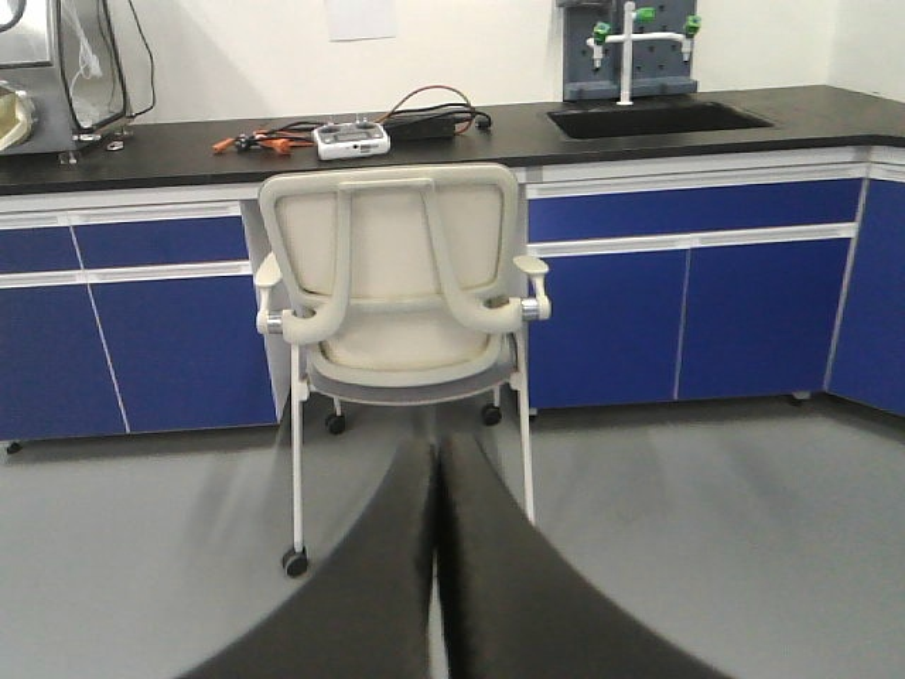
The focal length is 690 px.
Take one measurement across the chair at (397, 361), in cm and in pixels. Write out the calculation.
Actual size ≈ 49.1 cm
Edges: (290, 374), (526, 347)
Apparent size = √((526 - 290)² + (374 - 347)²) = 238 px
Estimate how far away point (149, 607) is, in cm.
139.1
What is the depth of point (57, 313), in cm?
166.9
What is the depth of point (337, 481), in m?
1.718
